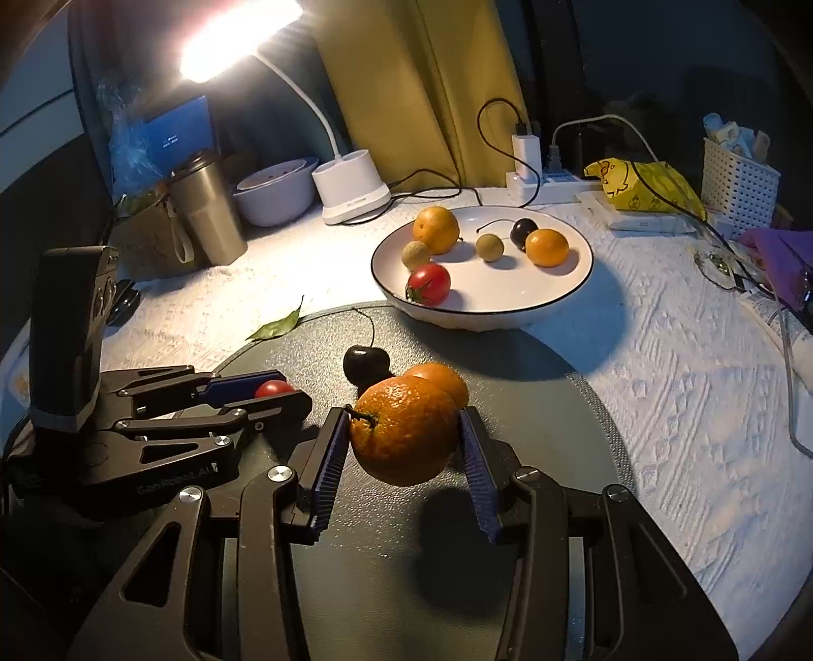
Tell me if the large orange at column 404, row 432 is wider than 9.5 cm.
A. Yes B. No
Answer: B
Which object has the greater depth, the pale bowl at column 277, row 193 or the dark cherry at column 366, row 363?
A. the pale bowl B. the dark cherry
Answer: A
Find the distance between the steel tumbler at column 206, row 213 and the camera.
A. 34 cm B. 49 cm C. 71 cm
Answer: A
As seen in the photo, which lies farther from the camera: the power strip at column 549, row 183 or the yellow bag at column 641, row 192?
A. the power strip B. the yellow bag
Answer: A
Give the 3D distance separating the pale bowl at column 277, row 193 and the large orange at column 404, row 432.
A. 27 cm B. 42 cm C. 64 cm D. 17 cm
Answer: B
